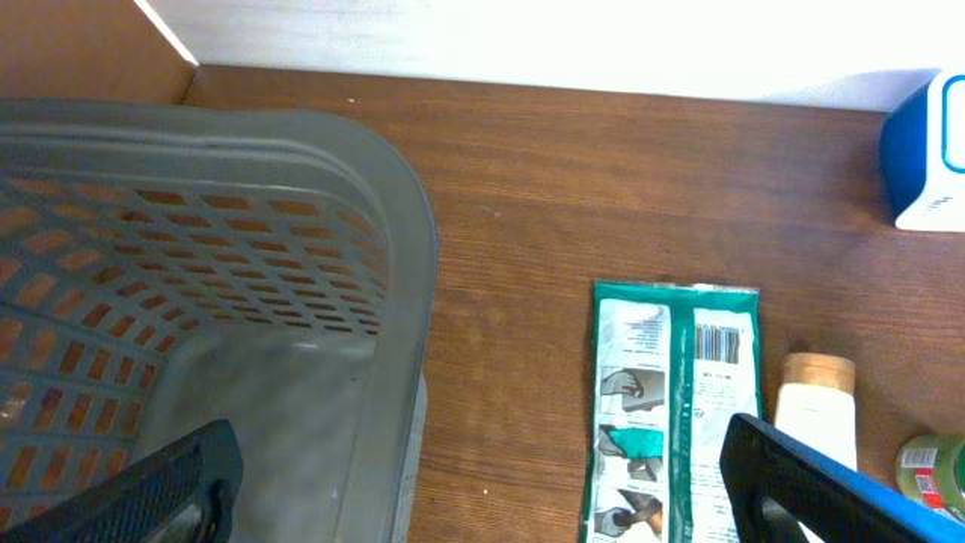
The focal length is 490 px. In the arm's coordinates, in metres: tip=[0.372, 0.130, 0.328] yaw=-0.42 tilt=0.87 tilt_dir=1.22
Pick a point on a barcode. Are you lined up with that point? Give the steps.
Barcode: pixel (718, 338)
Spot straight below the gripper: (510, 475)
Error right in the picture ≈ 0.180 m
Error up in the picture ≈ 0.110 m
Picture right, in the arm's axes = (cos(yaw), sin(yaw)) = (cos(-0.42), sin(-0.42)) = (0.913, -0.408)
Picture up, in the arm's axes = (-sin(yaw), cos(yaw)) = (0.408, 0.913)
Move = error right × picture right + error up × picture up = 0.180 × (0.913, -0.408) + 0.110 × (0.408, 0.913) = (0.209, 0.027) m
Goal = tip + move = (0.372, 0.130) + (0.209, 0.027) = (0.581, 0.157) m
Distance to move = √(0.209² + 0.027²) = 0.211 m
Lined up (within 0.02 m)? 0.211 ≥ 0.02, so no
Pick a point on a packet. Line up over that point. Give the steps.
Packet: pixel (679, 346)
Spot straight below the gripper: (510, 475)
Error right in the picture ≈ 0.146 m
Error up in the picture ≈ 0.104 m
Picture right, in the arm's axes = (cos(yaw), sin(yaw)) = (cos(-0.42), sin(-0.42)) = (0.913, -0.408)
Picture up, in the arm's axes = (-sin(yaw), cos(yaw)) = (0.408, 0.913)
Move = error right × picture right + error up × picture up = 0.146 × (0.913, -0.408) + 0.104 × (0.408, 0.913) = (0.176, 0.035) m
Goal = tip + move = (0.372, 0.130) + (0.176, 0.035) = (0.548, 0.165) m
Distance to move = √(0.176² + 0.035²) = 0.179 m
Lined up already (within 0.02 m)? 0.179 ≥ 0.02, so no
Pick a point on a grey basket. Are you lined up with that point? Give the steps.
Grey basket: pixel (219, 234)
Spot straight below the gripper: (510, 475)
Error right in the picture ≈ -0.158 m
Error up in the picture ≈ 0.119 m
Picture right, in the arm's axes = (cos(yaw), sin(yaw)) = (cos(-0.42), sin(-0.42)) = (0.913, -0.408)
Picture up, in the arm's axes = (-sin(yaw), cos(yaw)) = (0.408, 0.913)
Move = error right × picture right + error up × picture up = -0.158 × (0.913, -0.408) + 0.119 × (0.408, 0.913) = (-0.096, 0.173) m
Goal = tip + move = (0.372, 0.130) + (-0.096, 0.173) = (0.276, 0.303) m
Distance to move = √((-0.096)² + 0.173²) = 0.198 m
Lined up (within 0.02 m)? 0.198 ≥ 0.02, so no
